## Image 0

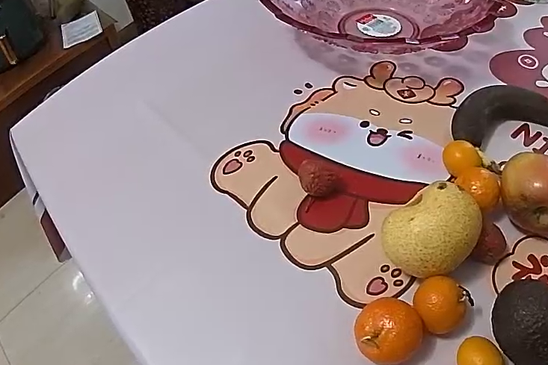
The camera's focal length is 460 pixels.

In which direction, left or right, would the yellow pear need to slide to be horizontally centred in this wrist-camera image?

left

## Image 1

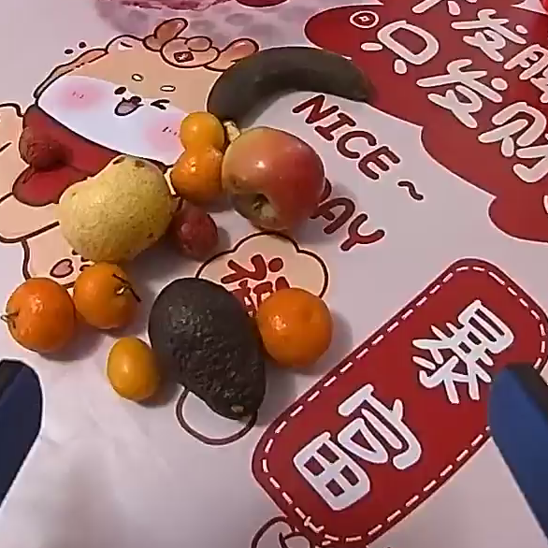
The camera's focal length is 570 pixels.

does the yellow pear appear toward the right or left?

left

